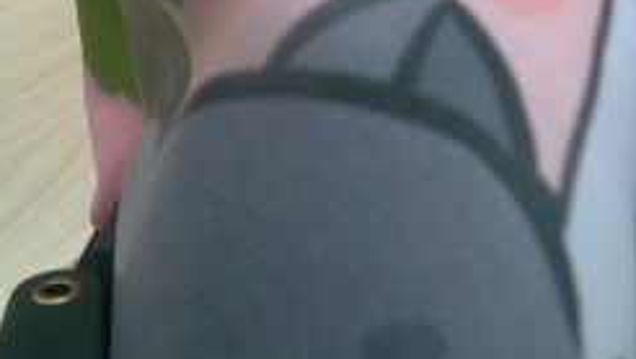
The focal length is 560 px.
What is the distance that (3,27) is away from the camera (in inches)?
13.70

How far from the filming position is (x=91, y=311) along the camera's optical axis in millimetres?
70

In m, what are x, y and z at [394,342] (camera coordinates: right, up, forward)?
(0.006, -0.014, 0.049)

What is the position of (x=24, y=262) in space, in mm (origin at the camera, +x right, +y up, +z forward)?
(-145, -41, 260)

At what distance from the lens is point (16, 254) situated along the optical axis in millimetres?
260

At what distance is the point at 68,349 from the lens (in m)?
0.06

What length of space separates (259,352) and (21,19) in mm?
389

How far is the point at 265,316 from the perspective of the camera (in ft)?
0.17

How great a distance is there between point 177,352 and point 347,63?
3.2 centimetres

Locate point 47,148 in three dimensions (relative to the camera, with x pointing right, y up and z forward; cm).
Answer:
(-15.6, 1.8, 30.6)

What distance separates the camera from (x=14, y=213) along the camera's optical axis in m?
0.27

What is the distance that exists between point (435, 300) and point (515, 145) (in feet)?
0.05

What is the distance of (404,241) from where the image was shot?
5.0 centimetres

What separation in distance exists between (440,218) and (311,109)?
15mm

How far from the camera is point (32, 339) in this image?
0.208 feet

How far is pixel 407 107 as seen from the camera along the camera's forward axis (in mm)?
52
